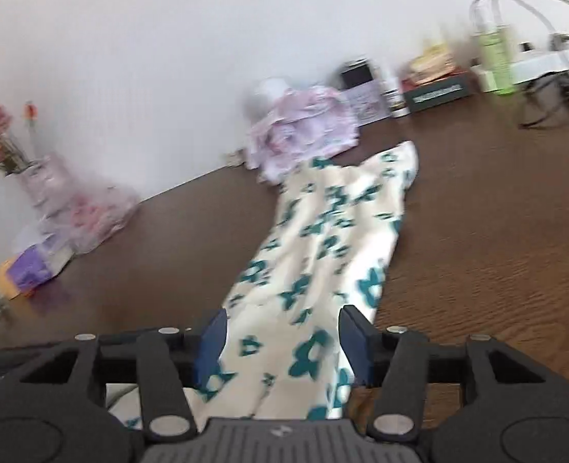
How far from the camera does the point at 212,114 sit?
0.754 metres

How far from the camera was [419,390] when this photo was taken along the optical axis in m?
0.068

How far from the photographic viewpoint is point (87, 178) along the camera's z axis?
93.0cm

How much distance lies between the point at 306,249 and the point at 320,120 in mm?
279

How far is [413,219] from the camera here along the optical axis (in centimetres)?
31.3

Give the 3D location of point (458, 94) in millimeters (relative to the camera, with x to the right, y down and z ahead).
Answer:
(262, -205, 509)

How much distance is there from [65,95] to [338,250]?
877 millimetres

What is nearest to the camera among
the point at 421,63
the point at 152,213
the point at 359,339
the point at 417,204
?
the point at 359,339

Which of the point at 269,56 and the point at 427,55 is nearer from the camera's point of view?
the point at 427,55

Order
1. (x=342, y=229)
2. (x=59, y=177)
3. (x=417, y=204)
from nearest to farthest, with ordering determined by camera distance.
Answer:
(x=342, y=229) → (x=417, y=204) → (x=59, y=177)

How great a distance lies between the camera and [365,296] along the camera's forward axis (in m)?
0.242

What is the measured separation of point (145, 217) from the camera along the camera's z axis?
743 millimetres

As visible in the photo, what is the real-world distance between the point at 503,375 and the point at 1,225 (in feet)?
5.643

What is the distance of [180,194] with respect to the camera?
77.6cm

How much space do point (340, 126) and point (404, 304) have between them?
35.4cm

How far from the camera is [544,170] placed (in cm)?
27.3

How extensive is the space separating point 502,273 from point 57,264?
2.643 feet

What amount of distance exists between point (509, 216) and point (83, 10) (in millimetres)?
905

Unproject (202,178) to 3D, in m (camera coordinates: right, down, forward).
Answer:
(-0.172, -0.110, 0.788)

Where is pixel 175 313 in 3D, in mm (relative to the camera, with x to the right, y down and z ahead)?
(-108, 81, 363)

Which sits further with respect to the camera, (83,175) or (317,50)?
(83,175)

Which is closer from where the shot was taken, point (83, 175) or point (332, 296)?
point (332, 296)

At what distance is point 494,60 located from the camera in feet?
1.443
